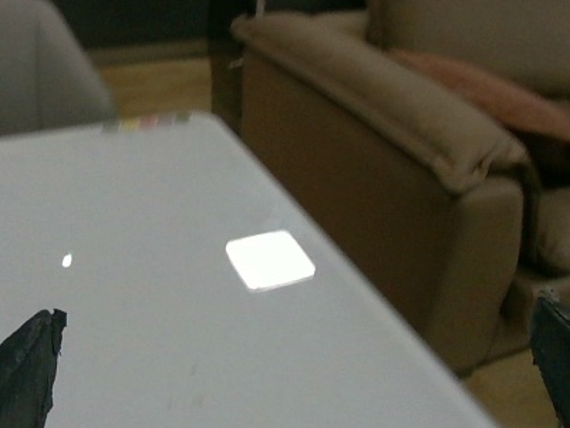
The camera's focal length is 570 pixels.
Input: depth of the sofa at [451, 127]
A) 44.0 in
B) 27.8 in
C) 69.6 in
Output: A
Input: Give me the depth of the surface at [482, 202].
A) 14.4 in
B) 24.8 in
C) 8.3 in
D) 42.9 in
Output: D
Input: How far is the surface at [312, 400] from me, looking through this camera?
A) 8.3 in
B) 18.1 in
Output: B
Input: Does the gap between the lens and the surface at [474, 201] exceed 20 in?
A) Yes
B) No
Output: A
Input: Please report the distance between the lens and the surface at [174, 356].
A) 18.8 in
B) 11.7 in
C) 7.3 in
D) 4.6 in
Output: A
